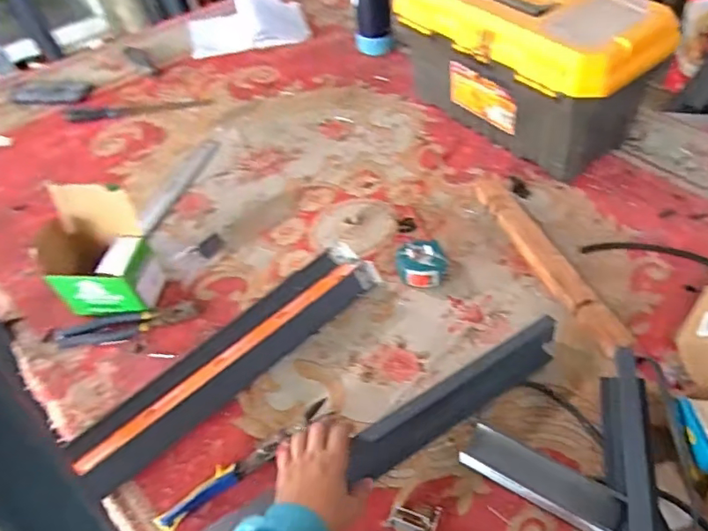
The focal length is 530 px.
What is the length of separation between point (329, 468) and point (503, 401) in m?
0.29

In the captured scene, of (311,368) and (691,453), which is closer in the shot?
(691,453)

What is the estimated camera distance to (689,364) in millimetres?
673

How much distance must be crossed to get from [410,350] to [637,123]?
0.70 meters

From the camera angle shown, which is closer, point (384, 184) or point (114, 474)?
point (114, 474)

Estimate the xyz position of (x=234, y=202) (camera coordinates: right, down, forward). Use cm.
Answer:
(-21.6, -11.2, 104.8)

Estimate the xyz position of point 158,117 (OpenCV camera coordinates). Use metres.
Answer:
(-0.420, -0.319, 1.277)

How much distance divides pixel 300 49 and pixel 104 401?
1009mm

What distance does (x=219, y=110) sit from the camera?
4.152ft

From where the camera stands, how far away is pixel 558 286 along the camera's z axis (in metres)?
0.79

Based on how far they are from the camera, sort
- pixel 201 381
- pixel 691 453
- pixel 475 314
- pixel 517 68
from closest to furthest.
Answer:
pixel 691 453, pixel 201 381, pixel 475 314, pixel 517 68

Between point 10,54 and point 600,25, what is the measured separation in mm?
2490

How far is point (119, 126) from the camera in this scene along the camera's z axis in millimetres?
1271

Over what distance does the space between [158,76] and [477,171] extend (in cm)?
81.1

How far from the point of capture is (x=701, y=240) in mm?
832

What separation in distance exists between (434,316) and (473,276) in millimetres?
117

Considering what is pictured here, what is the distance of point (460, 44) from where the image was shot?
97.0cm

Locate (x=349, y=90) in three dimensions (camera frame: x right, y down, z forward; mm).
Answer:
(-1, -403, 1285)

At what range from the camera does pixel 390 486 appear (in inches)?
24.51

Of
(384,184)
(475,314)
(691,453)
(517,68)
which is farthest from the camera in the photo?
(384,184)

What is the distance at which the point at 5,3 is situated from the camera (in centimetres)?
245.2

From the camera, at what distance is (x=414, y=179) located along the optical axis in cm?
104.1

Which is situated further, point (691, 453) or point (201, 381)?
point (201, 381)
